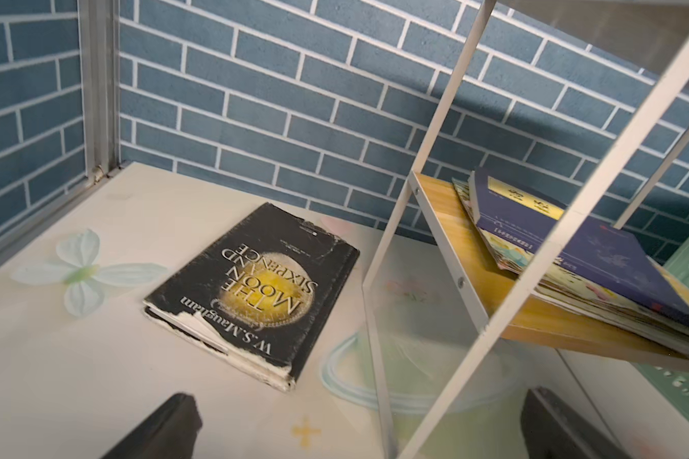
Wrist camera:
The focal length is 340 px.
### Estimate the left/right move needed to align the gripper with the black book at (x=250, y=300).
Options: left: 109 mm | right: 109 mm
left: 109 mm

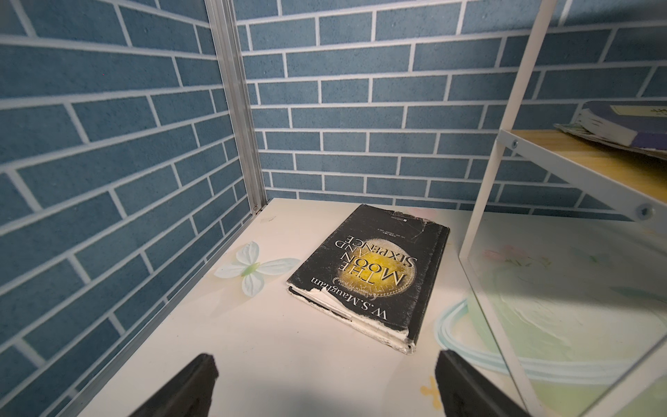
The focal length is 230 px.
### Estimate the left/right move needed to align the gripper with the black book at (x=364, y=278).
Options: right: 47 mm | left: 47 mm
right: 47 mm

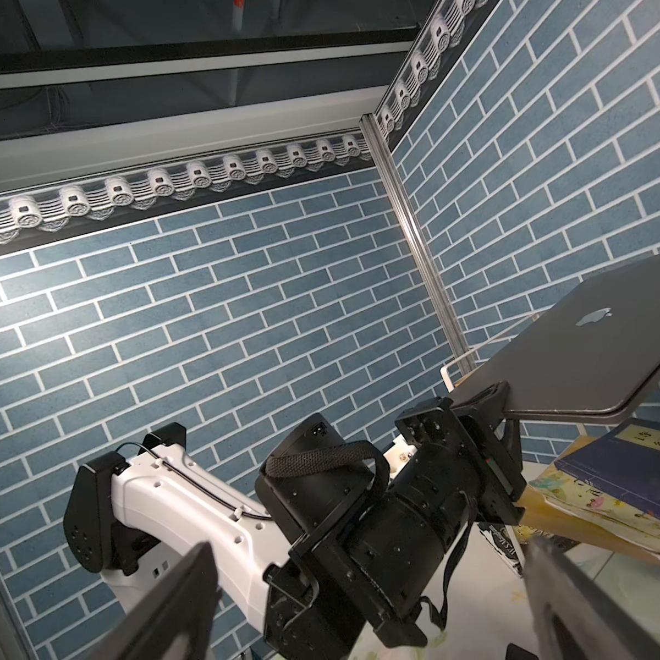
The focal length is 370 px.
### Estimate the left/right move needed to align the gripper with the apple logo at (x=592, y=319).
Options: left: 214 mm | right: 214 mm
right: 214 mm

